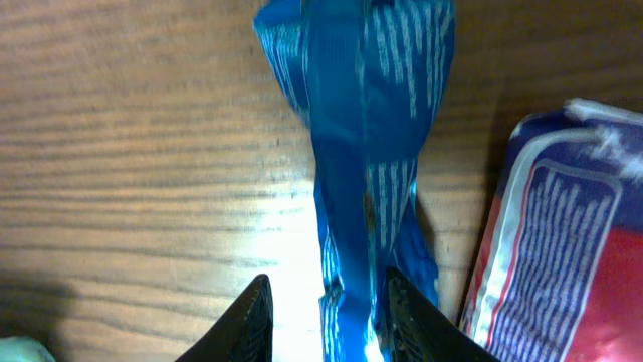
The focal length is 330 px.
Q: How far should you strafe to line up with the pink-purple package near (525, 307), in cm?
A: Right: 6.0 cm
